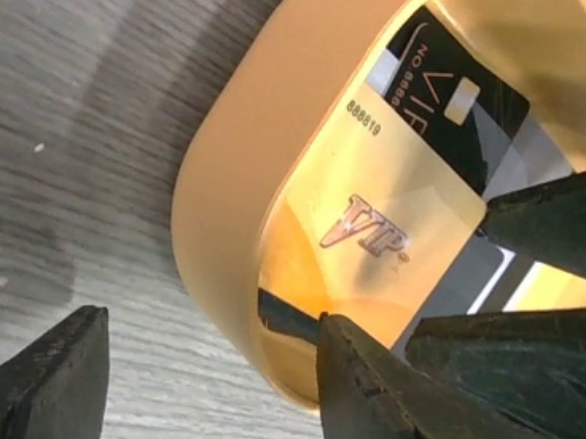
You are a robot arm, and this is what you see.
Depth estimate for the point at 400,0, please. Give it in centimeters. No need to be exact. The estimated depth of the point at 400,0 from the camera is 12 centimeters.
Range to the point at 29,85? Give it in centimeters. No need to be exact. Relative to the camera, the point at 29,85 sits at a depth of 13 centimeters.
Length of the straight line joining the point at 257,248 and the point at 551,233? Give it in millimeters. Straight-line distance, the point at 257,248 to the point at 551,233: 110 millimeters.
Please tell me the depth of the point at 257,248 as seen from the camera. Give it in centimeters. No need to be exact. Looking through the camera, the point at 257,248 is about 12 centimeters away.
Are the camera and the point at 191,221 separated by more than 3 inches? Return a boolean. True
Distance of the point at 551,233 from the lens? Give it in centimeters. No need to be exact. Looking through the camera, the point at 551,233 is about 20 centimeters away.
